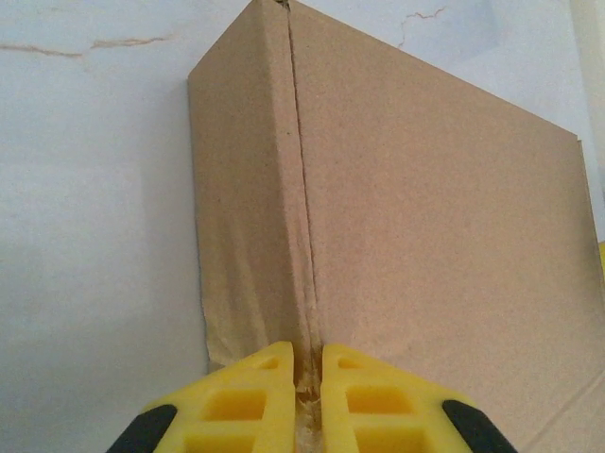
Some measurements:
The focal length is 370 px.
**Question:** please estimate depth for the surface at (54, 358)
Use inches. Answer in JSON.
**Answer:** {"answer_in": 3.9}

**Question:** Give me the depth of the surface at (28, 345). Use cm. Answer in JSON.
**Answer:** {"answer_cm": 9.5}

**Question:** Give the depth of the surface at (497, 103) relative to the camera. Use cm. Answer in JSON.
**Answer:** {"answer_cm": 18.5}

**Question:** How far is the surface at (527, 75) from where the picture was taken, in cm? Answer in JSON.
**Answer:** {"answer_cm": 38.1}

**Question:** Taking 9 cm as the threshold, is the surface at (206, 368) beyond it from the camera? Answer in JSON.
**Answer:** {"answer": true}

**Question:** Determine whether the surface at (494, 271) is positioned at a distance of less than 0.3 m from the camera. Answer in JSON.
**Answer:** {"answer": true}

